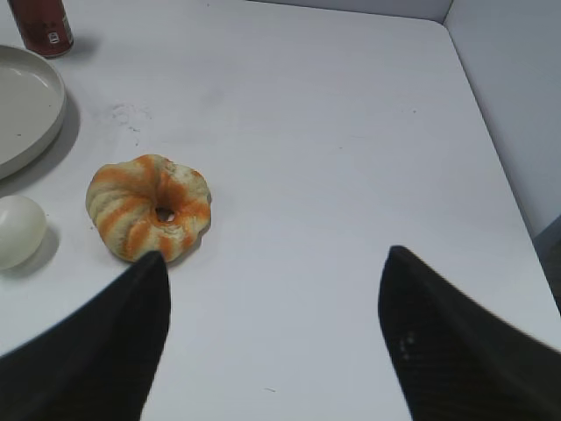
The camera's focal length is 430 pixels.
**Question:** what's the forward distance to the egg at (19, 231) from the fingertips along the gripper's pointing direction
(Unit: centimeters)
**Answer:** Still 20.4 cm.

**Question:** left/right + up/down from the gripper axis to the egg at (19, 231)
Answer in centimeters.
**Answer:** Move the gripper 20.0 cm to the left and 9.5 cm down.

